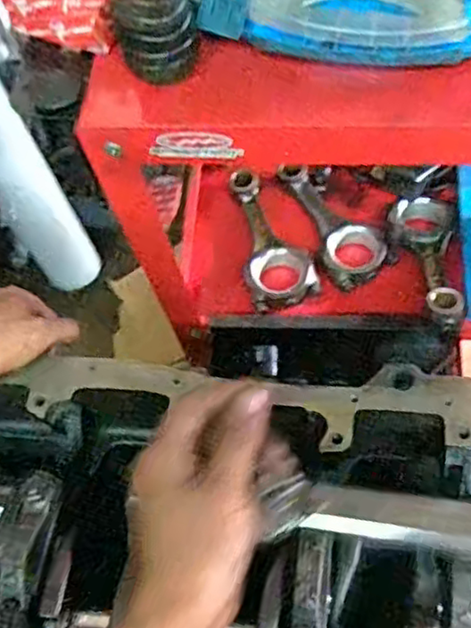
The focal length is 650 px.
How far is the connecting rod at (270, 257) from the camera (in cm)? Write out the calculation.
Edge pixels: (243, 169), (289, 307)
Physical size ≈ 18.6 cm
Size in pixels = √((289 − 243)² + (307 − 169)²) = 145 px
Depth = focal length × physical size ÷ size in pixels = 650 × 18.6 ÷ 145 = 83.4 cm
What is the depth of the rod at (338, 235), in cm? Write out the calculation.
Edge pixels: (295, 166), (355, 288)
Physical size ≈ 17.7 cm
Size in pixels = √((355 − 295)² + (288 − 166)²) = 136 px
Depth = focal length × physical size ÷ size in pixels = 650 × 17.7 ÷ 136 = 84.6 cm
